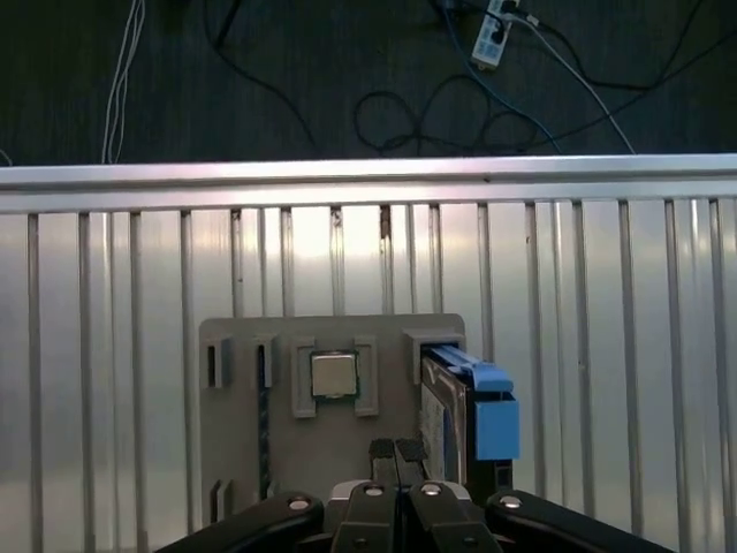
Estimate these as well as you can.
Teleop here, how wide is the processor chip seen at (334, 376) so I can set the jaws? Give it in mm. 34mm.
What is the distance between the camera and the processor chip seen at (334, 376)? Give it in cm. 34.4cm.
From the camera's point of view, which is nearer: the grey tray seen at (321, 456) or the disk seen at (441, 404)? The disk.
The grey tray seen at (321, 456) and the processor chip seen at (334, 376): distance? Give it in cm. 6.6cm.
